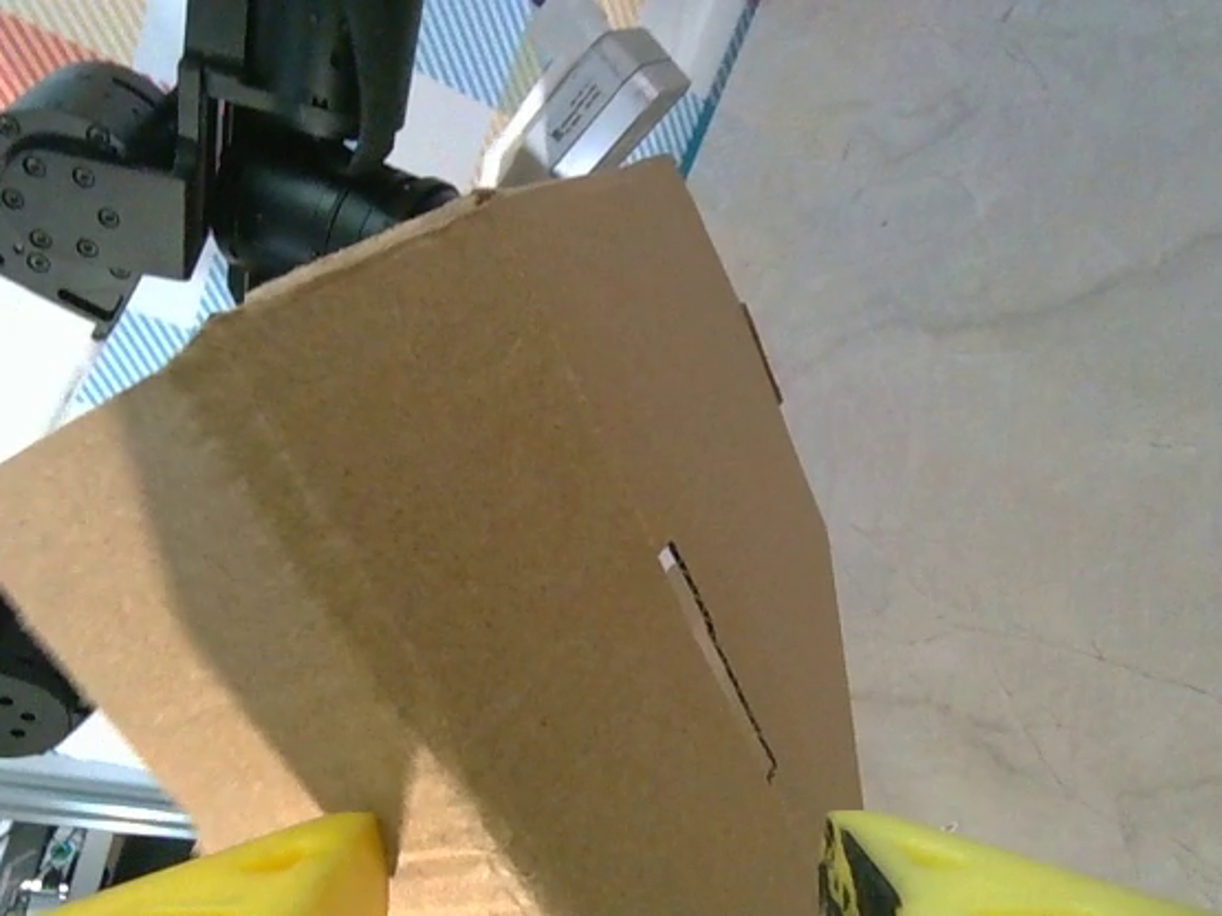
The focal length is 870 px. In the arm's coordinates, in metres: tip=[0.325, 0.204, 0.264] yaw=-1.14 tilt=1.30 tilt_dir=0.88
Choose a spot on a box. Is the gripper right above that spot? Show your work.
Box: at (448, 551)
Going straight down, the gripper lands at: (600, 857)
Offset right in the image ≈ 0.011 m (as if seen from straight overhead; perspective puts the point's pixel left of the landing spot)
Offset up in the image ≈ 0.025 m
Image right, in the arm's axes = (cos(yaw), sin(yaw)) = (cos(-1.14), sin(-1.14)) = (0.418, -0.909)
Image up, in the arm's axes = (-sin(yaw), cos(yaw)) = (0.909, 0.418)
Move = offset right · image right + offset up · image up = 0.011 · (0.418, -0.909) + 0.025 · (0.909, 0.418) = (0.027, 0.000) m
Target = tip + move = (0.325, 0.204) + (0.027, 0.000) = (0.352, 0.204) m
Distance to move = √(0.027² + 0.000²) = 0.027 m
Lined up (within 0.02 m)? 0.027 ≥ 0.02, so no
